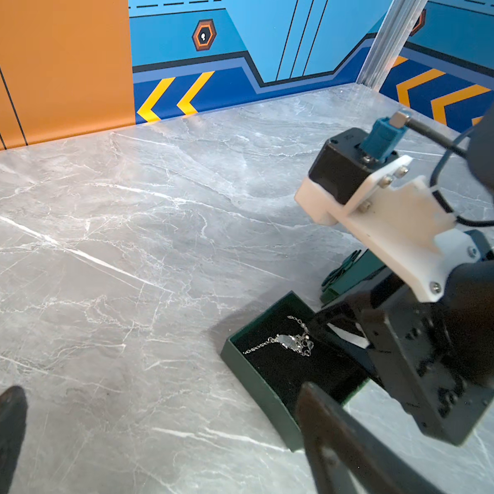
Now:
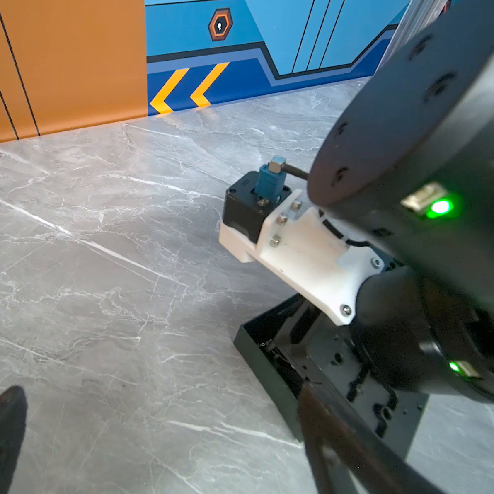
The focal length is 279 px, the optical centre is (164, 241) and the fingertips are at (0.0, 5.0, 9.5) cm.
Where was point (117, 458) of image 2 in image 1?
[101, 467]
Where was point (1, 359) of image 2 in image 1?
out of view
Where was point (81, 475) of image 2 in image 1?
[64, 486]
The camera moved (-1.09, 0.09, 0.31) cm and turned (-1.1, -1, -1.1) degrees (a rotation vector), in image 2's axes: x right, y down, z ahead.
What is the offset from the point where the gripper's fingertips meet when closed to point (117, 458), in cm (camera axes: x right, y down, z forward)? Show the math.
Same point in image 1: (101, 467)
Lens distortion: small
With the camera's turn undone = (101, 467) rotated by (1.1, 1, 1.1) degrees = (103, 456)
Disparity in x = 103 - 117 = -14 px
Pixels from centre = 103 - 164 = -61 px
Depth = (focal length × move right - pixels from centre × move ahead) / disparity = (279 × (-1.09) - (-61) × 0.31) / (-14) = (-304.11 - (-18.91)) / (-14) = -285.2 / (-14) = 20.4 cm
Right of the camera ≈ -3.4 cm
Down from the camera ≈ 14.9 cm
Offset = (right, down, depth) - fingertips = (-3.4, 14.9, 20.4) - (0.0, 5.0, 9.5) = (-3.4, 9.9, 10.9) cm
Between the fingers? no
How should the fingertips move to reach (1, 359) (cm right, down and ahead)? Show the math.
Same point in image 1: out of view, so can't triangulate
Depth by eye ≈ 24.0 cm
Right of the camera ≈ -13.9 cm
Down from the camera ≈ 9.6 cm
Offset = (right, down, depth) - fingertips = (-13.9, 9.6, 24.0) - (0.0, 5.0, 9.5) = (-13.9, 4.6, 14.5) cm
Between the fingers? no
